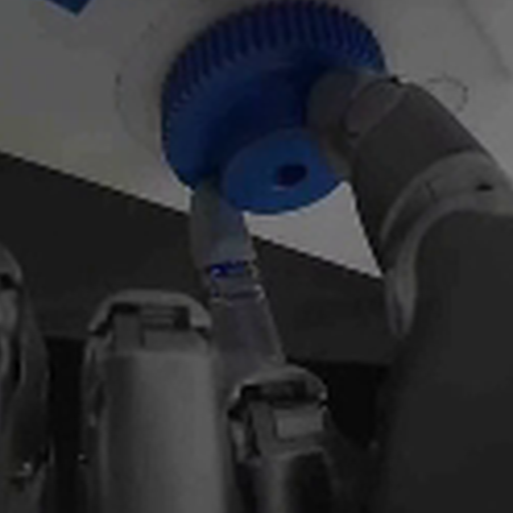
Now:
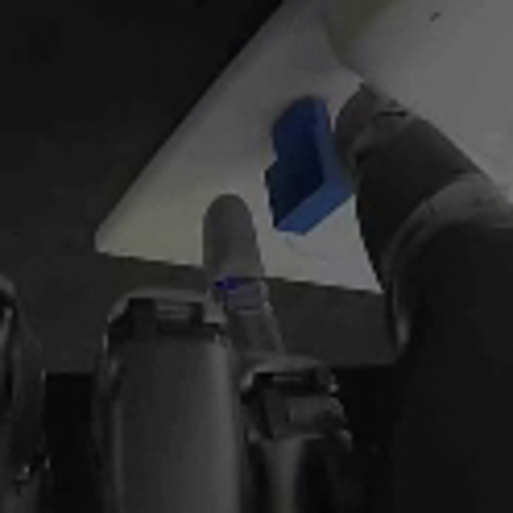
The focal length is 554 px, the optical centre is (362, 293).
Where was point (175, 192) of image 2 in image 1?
out of view
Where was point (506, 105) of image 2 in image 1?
out of view
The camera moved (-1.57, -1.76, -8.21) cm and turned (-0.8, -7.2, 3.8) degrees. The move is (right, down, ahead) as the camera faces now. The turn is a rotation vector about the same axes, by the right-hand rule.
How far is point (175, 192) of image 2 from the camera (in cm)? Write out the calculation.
Same point in image 1: out of view, so can't triangulate
Depth ≈ 17.4 cm
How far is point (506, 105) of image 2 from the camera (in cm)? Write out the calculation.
Same point in image 1: out of view, so can't triangulate
Depth ≈ 15.8 cm
